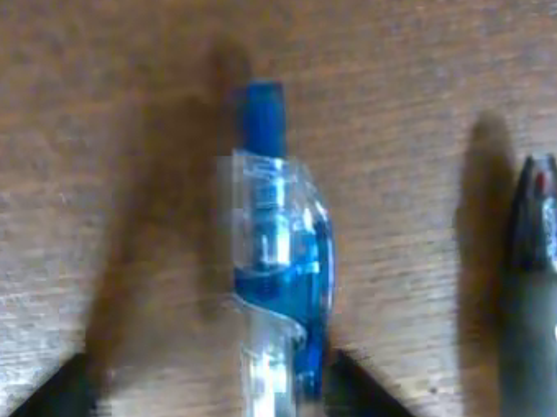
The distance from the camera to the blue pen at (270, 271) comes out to 84 millimetres.
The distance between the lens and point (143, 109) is 82 millimetres.
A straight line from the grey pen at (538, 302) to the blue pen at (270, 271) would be 42 millimetres long.
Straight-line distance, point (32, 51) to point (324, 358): 71 millimetres.
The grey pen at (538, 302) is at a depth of 88 millimetres.
